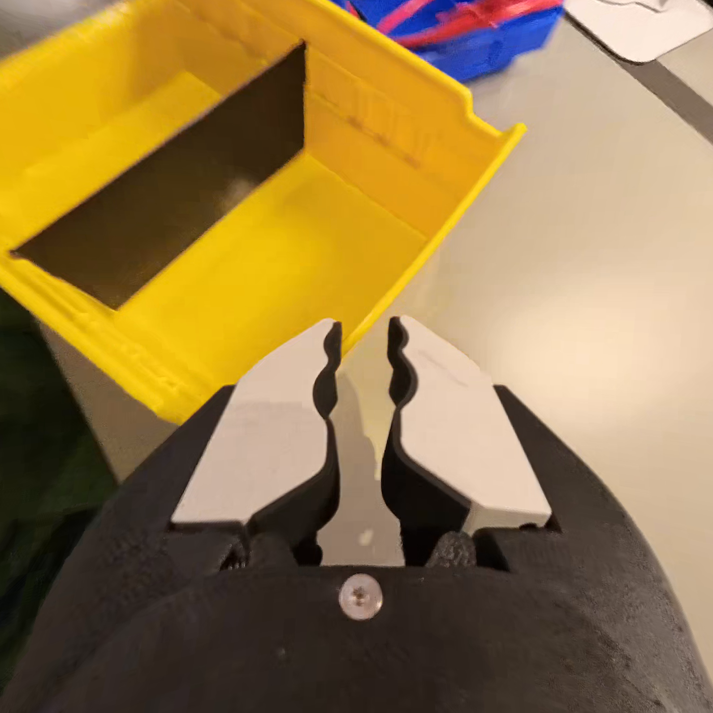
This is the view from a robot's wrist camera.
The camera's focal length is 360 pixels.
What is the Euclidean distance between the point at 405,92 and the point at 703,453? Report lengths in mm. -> 305 mm
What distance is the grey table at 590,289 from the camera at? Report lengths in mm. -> 275 mm
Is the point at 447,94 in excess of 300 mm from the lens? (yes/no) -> No
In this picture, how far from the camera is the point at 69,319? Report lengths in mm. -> 151 mm
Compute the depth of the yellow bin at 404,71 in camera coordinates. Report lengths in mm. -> 189 mm
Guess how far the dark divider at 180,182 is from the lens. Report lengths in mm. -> 209 mm
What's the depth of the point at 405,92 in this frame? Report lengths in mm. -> 197 mm
